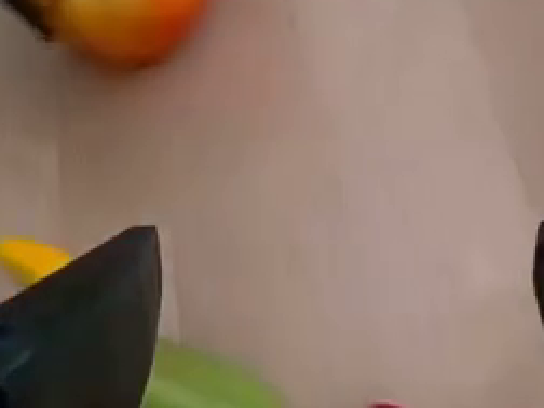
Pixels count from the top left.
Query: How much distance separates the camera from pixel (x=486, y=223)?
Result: roughly 26.9 centimetres
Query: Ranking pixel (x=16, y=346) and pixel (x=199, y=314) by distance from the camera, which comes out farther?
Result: pixel (x=199, y=314)
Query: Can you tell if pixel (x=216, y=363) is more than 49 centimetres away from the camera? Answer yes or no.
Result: no
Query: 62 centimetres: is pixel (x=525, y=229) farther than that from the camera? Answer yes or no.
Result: no
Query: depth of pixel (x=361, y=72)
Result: roughly 30.2 centimetres
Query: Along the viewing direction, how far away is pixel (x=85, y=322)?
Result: roughly 7.8 centimetres
